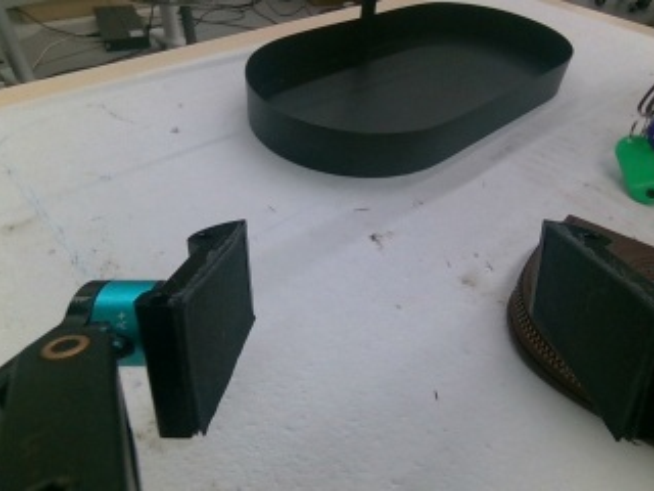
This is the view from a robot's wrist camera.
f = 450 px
Query: what is distance of the spot at pixel x=33, y=29 to the camera
Reply in plain English.
Result: Roughly 1979 mm from the viewpoint.
Query: What's the camera's distance to the spot at pixel x=39, y=307? Reply in plain English.
Result: 191 mm from the camera.
Query: Which has the larger distance to the camera, the spot at pixel x=526, y=29 or the spot at pixel x=1, y=99? Reply in plain English.
Result: Farther: the spot at pixel x=526, y=29
